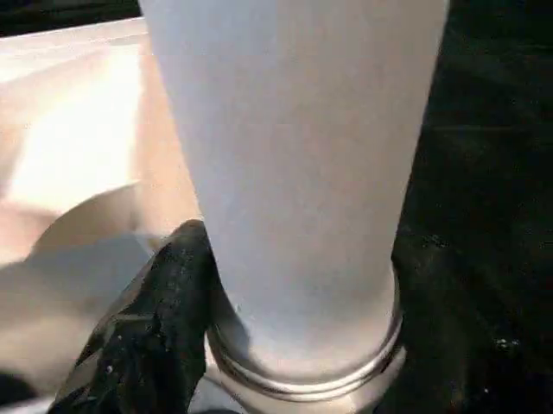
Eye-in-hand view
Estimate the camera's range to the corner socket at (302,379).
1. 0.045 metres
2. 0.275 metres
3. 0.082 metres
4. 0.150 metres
3.
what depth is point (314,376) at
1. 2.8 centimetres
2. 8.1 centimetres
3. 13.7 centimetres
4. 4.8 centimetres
2.
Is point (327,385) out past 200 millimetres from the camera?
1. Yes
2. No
2.
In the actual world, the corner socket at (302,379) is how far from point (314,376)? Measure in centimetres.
0.3 centimetres.
